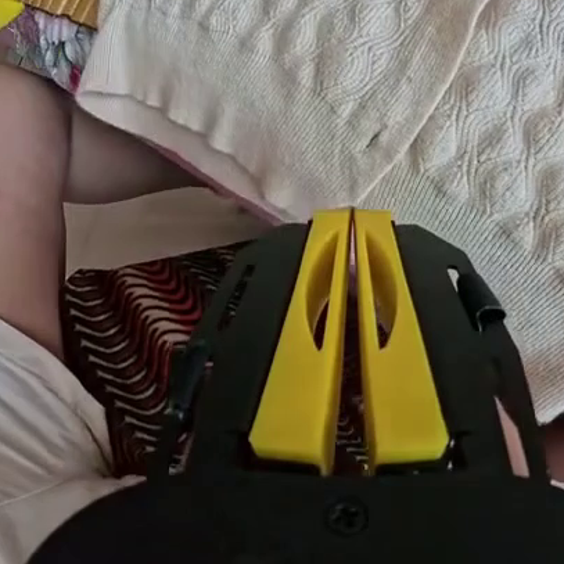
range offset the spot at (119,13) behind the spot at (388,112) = 71 mm.
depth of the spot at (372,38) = 187 mm.
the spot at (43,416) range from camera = 273 mm.
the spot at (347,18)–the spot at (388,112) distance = 66 mm.
